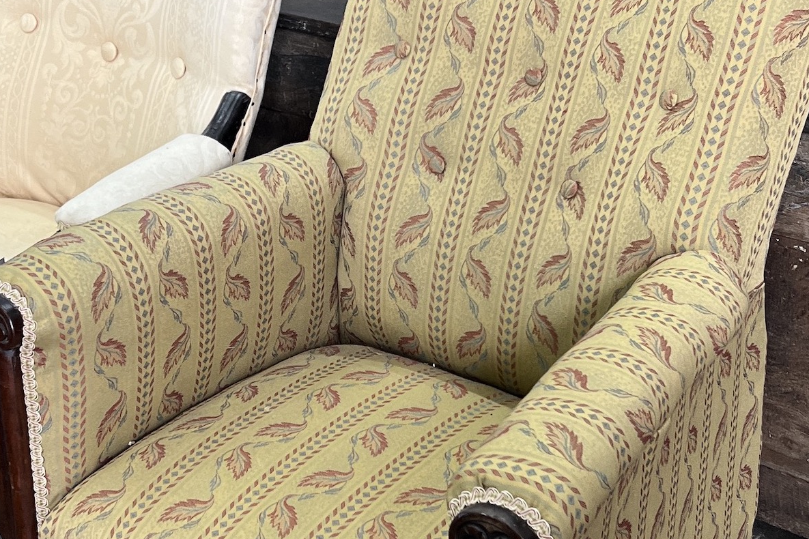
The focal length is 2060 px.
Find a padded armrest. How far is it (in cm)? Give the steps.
Location: (171, 303)
Endpoints: (28, 402), (341, 185)
Size in pixels = √((341 - 28)² + (402 - 185)²) = 381 px
Physical size ≈ 40.5 cm
Distance from the camera = focal length · physical size / size in pixels = 2060 · 40.5 / 381 = 219.0 cm
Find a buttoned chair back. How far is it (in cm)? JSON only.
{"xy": [590, 18], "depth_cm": 217.2}
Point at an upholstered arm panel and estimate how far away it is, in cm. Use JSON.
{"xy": [624, 513], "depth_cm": 187.6}
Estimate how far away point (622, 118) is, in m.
2.15
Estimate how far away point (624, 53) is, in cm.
215.0
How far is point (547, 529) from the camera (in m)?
1.73
